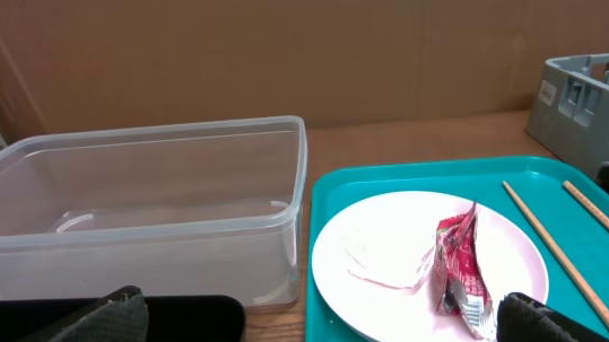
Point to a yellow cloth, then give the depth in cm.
not in the image
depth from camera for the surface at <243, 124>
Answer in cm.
39.2 cm
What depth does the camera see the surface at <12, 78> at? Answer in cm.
59.8 cm
